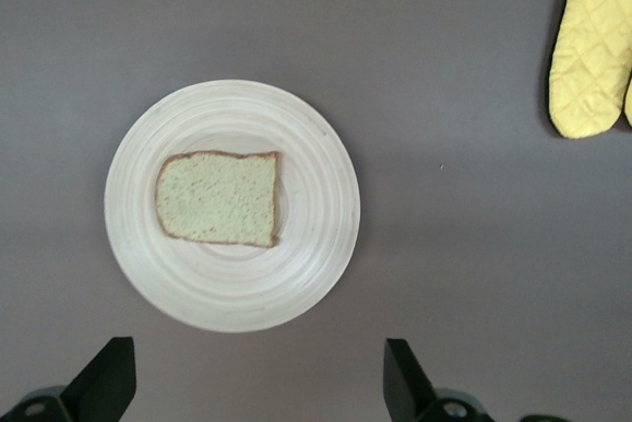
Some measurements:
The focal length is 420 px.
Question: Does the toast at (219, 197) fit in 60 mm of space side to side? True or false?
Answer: false

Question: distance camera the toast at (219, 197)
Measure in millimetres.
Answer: Around 505 mm.

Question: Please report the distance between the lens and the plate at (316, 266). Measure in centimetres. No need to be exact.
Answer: I'd estimate 53 cm.

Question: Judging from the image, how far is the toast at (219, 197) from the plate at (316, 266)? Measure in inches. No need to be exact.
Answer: Roughly 6 in in a straight line.

